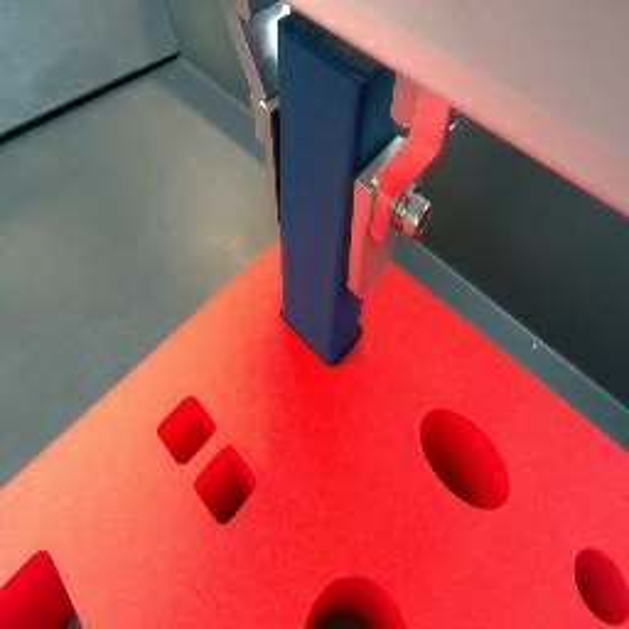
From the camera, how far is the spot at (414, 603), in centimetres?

12.7 centimetres.

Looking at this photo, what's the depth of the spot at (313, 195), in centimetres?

13.0 centimetres.

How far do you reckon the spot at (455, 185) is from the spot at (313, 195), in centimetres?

16.2 centimetres.

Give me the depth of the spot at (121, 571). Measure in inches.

5.1 inches.

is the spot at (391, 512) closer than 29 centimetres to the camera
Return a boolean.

True

